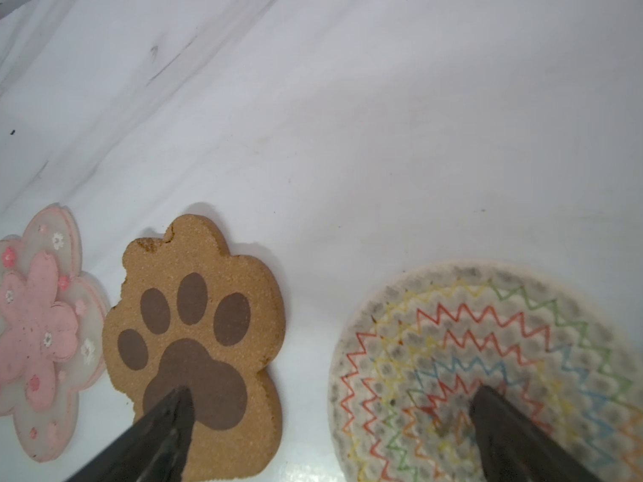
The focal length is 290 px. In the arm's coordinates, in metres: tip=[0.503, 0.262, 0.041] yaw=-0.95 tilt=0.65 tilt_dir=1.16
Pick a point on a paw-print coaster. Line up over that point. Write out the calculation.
Paw-print coaster: pixel (195, 324)
Where the gripper would land: (346, 379)
Gap right in the picture ≈ -0.080 m
Gap up in the picture ≈ 0.015 m
Picture right, in the arm's axes = (cos(yaw), sin(yaw)) = (cos(-0.95), sin(-0.95)) = (0.582, -0.813)
Picture up, in the arm's axes = (-sin(yaw), cos(yaw)) = (0.813, 0.582)
Move = gap right × picture right + gap up × picture up = -0.080 × (0.582, -0.813) + 0.015 × (0.813, 0.582) = (-0.034, 0.074) m
New position = tip + move = (0.503, 0.262) + (-0.034, 0.074) = (0.469, 0.336) m
Length of the move = √((-0.034)² + 0.074²) = 0.081 m
Lined up before moving (within 0.02 m)? 0.081 ≥ 0.02, so no
